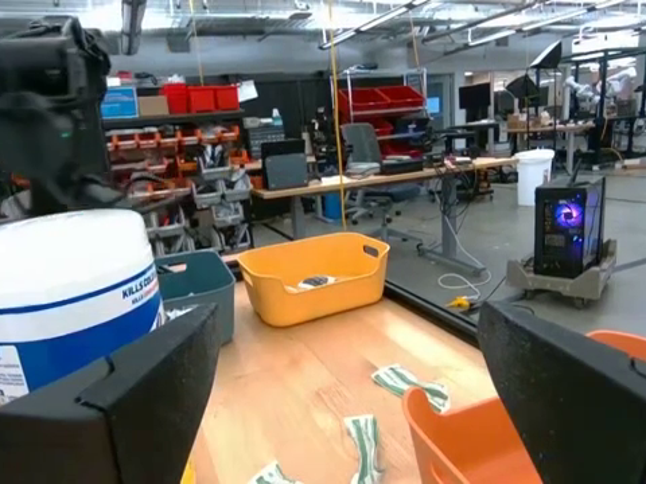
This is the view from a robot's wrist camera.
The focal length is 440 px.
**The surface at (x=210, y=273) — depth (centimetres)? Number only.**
65.7

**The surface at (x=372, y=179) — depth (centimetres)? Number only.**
261.0

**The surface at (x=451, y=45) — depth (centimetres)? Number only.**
534.2

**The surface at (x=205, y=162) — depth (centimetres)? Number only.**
218.1

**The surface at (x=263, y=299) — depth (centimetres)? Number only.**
56.9

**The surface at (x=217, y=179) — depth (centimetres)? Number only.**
226.9

